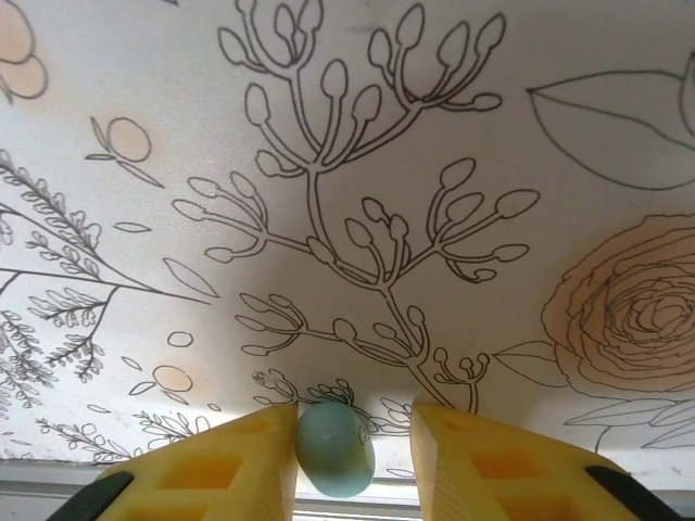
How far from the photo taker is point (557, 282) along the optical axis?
2.64 inches

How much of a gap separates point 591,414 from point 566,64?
0.067 m

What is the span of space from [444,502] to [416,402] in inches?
0.93

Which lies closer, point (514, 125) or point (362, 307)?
point (514, 125)

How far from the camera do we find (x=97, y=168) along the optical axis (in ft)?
0.219

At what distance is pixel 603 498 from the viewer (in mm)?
55

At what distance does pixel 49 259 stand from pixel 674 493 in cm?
14.0

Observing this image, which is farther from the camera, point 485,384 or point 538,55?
point 485,384

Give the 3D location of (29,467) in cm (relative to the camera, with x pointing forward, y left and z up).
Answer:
(12.8, 9.8, -6.3)

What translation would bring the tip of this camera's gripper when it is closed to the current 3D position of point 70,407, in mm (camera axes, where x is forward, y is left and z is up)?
(14, 73, -2)

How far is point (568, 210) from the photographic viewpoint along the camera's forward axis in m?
0.060

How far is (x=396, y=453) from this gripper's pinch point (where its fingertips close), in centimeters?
1.5

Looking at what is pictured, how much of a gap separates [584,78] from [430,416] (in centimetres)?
6.2

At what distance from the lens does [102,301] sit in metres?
0.083

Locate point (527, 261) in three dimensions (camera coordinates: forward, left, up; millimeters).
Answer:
(66, -27, 0)

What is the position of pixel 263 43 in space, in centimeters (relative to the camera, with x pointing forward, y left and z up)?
(5.3, 1.1, 2.7)

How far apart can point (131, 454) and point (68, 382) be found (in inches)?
1.16

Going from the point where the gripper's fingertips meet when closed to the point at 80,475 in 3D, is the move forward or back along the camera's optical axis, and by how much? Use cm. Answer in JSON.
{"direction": "forward", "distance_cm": 3.3}

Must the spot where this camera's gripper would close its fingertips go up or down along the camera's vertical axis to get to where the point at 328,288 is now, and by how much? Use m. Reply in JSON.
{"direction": "up", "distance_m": 0.031}

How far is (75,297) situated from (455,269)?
0.074 m

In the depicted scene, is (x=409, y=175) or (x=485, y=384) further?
(x=485, y=384)

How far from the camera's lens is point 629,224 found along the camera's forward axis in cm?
6.0

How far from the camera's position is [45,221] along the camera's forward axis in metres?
0.074

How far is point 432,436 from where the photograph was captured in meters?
0.073

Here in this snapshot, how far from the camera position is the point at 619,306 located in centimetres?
6.8
